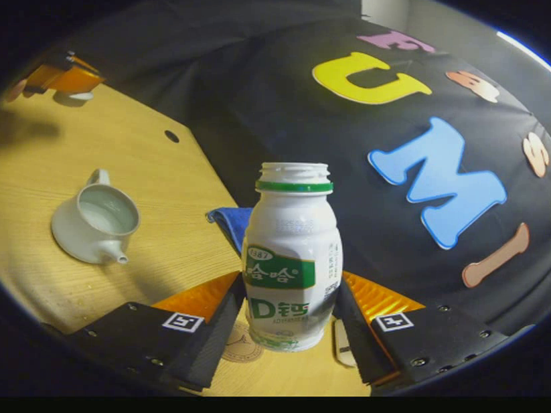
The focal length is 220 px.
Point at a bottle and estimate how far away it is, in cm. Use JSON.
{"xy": [290, 244], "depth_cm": 10.6}
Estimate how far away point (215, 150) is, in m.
0.595
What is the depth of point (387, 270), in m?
0.452
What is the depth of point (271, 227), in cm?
10.9
